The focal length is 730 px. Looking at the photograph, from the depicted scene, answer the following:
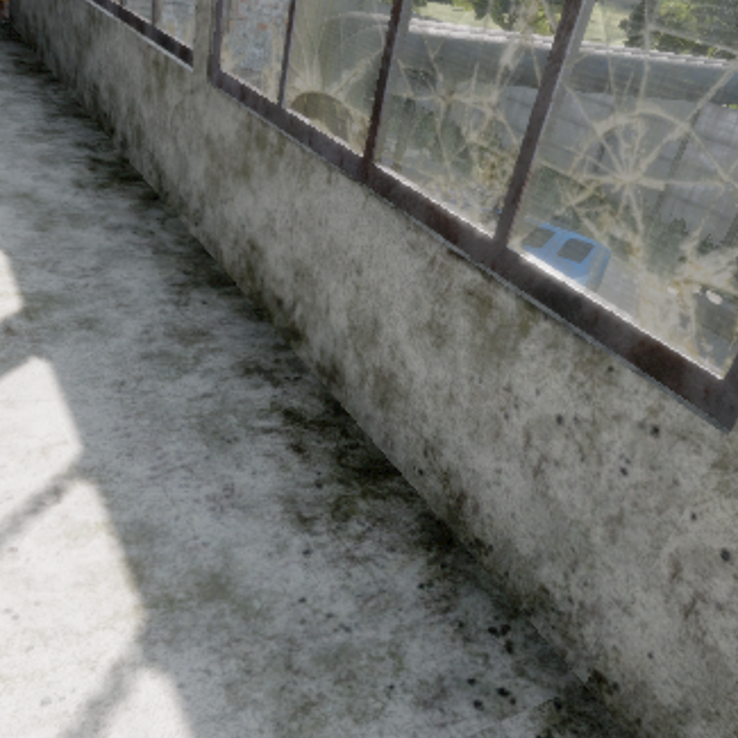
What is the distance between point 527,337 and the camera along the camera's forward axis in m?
1.94

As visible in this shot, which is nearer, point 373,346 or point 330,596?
point 330,596

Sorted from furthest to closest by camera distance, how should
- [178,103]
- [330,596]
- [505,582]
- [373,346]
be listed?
[178,103] > [373,346] > [505,582] > [330,596]

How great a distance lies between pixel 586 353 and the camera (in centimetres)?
178

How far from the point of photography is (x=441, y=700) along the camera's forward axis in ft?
5.77

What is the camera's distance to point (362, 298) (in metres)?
2.59

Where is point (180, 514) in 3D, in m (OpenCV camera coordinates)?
(-0.57, 0.44, 2.11)

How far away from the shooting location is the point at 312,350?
2956mm

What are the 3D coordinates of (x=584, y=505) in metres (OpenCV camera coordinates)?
(0.53, 0.34, 1.84)

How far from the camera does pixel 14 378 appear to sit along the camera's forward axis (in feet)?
8.26

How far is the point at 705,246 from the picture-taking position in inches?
867

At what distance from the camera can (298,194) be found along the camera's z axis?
2.90 m

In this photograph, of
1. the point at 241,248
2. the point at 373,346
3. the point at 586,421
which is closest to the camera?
the point at 586,421

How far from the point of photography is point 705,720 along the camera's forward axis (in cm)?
162

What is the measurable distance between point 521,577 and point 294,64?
2.13 metres

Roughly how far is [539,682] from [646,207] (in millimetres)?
24713

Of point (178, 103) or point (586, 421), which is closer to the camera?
point (586, 421)

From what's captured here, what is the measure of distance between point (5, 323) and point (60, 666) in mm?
1668

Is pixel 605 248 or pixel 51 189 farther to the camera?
pixel 605 248

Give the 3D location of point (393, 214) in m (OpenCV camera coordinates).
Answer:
(0.07, -0.49, 2.38)

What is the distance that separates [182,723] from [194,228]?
2.92 metres

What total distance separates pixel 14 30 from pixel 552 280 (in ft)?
28.1

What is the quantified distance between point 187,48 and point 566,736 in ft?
11.7
